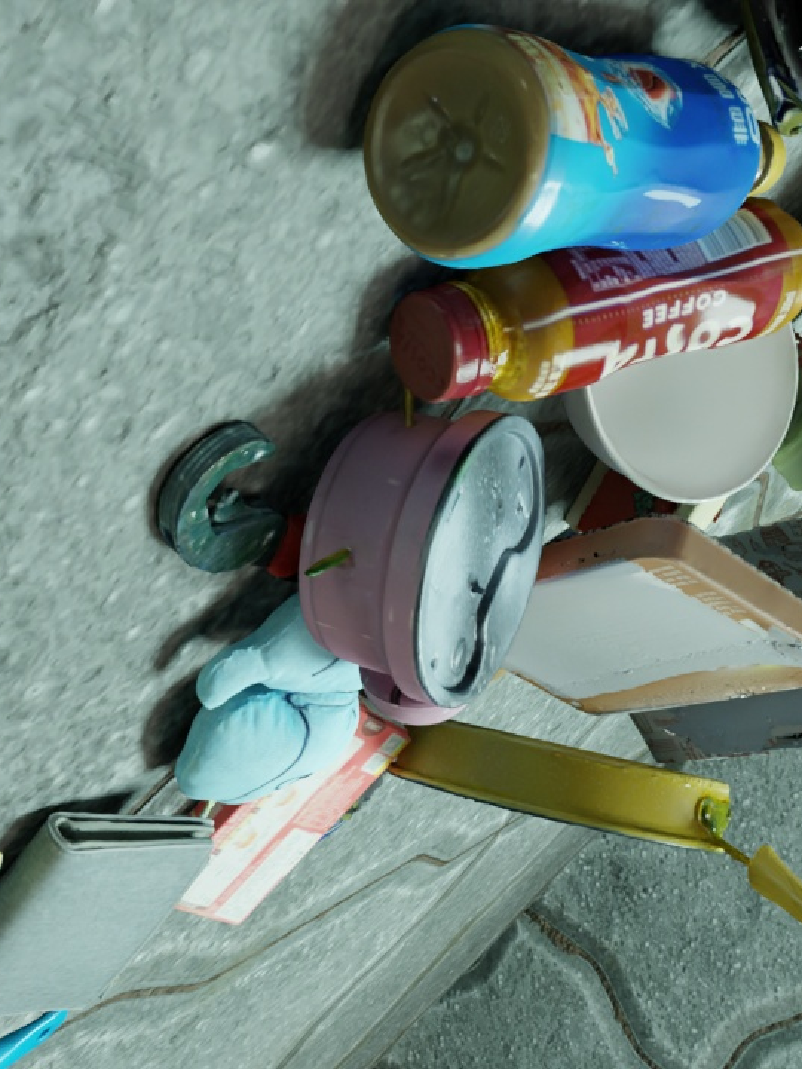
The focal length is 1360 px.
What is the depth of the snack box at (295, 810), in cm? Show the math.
Opposite edges: (375, 716), (185, 912)
True size ~ 15.0 cm
Apparent size = sqrt((375 - 185)**2 + (912 - 716)**2) = 273 px
Distance = focal length * true size / apparent size = 1360 * 15.0 / 273 = 74.7 cm
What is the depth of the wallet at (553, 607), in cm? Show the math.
Opposite edges: (600, 534), (545, 692)
True size ~ 11.0 cm
Apparent size = sqrt((600 - 545)**2 + (692 - 534)**2) = 167 px
Distance = focal length * true size / apparent size = 1360 * 11.0 / 167 = 89.6 cm
